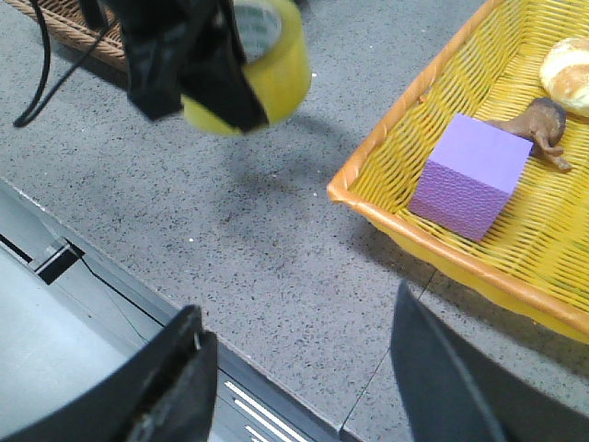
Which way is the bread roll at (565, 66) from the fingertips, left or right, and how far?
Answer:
25 cm right
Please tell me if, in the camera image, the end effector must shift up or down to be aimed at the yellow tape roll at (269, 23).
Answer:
up
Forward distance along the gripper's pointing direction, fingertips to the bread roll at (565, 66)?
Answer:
35 cm
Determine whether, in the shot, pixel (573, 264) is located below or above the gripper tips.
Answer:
above
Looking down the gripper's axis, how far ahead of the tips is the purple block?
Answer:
21 cm
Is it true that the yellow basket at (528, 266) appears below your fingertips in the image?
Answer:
no
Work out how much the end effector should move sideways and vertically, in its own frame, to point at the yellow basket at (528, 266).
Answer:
17 cm right and 9 cm down
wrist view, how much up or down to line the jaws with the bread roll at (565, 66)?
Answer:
5 cm up
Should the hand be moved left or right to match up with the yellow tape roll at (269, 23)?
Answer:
left
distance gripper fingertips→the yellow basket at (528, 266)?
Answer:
28 cm
